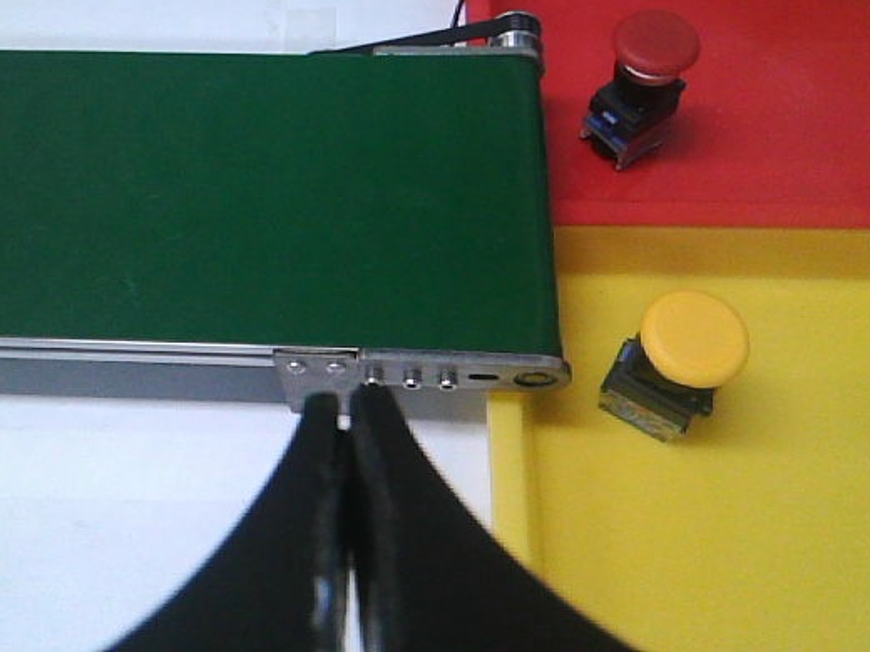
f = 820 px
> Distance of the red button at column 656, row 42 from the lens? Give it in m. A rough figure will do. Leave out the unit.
0.37
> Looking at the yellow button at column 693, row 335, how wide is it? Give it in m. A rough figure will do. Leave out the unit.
0.04
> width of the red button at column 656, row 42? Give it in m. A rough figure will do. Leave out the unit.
0.04
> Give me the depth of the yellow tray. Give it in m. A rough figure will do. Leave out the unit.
0.34
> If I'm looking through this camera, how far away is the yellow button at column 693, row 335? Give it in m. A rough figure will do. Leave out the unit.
0.30
